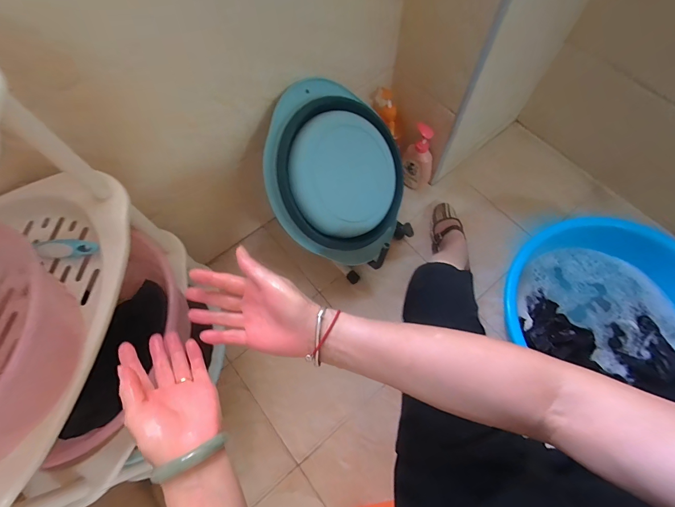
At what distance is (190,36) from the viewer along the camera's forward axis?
0.564m

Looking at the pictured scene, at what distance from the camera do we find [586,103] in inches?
42.08

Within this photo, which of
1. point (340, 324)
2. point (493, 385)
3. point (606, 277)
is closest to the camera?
point (493, 385)

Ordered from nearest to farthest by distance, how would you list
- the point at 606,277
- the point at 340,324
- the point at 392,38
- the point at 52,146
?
1. the point at 340,324
2. the point at 52,146
3. the point at 392,38
4. the point at 606,277

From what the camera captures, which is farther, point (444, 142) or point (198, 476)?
point (444, 142)

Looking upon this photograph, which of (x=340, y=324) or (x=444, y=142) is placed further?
(x=444, y=142)

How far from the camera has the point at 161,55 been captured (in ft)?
1.829

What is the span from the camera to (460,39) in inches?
26.37

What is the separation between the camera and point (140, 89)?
56.1cm

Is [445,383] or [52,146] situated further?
[52,146]

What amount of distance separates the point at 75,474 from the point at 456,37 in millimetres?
1034

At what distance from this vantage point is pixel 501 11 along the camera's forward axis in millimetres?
575

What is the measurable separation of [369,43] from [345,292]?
2.048 feet

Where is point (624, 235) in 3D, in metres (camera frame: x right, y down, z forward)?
(0.720, -0.045, 0.822)

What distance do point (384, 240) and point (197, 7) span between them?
0.600 metres

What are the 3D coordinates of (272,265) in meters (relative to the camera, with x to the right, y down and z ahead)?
(-0.191, 0.034, 0.962)

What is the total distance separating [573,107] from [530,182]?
0.290 metres

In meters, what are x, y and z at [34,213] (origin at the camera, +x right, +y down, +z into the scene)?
(-0.455, -0.059, 0.492)

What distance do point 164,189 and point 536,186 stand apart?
115.7 cm

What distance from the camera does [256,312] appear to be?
14.70 inches

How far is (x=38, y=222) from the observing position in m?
0.492

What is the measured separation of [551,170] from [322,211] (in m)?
0.851

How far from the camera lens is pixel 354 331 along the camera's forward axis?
324 mm
